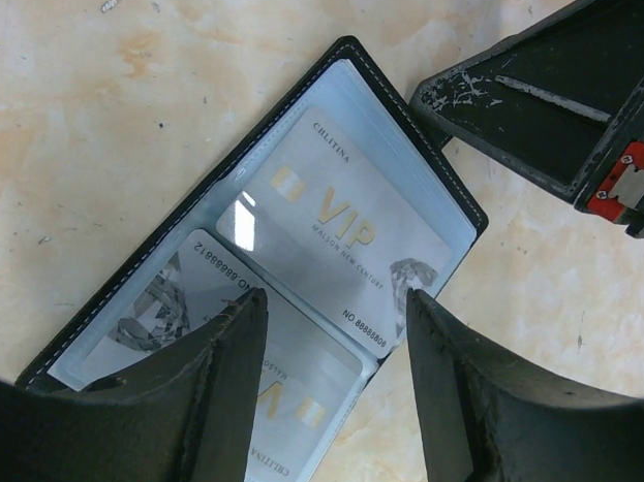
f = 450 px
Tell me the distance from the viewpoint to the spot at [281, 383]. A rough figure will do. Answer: 16 centimetres.
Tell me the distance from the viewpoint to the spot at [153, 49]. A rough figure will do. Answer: 14 centimetres.
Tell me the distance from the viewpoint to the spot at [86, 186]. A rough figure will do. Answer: 13 centimetres.
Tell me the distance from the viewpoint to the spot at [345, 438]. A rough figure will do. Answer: 19 centimetres.
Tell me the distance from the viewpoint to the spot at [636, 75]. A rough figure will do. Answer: 12 centimetres.
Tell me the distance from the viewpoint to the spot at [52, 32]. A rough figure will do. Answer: 13 centimetres.
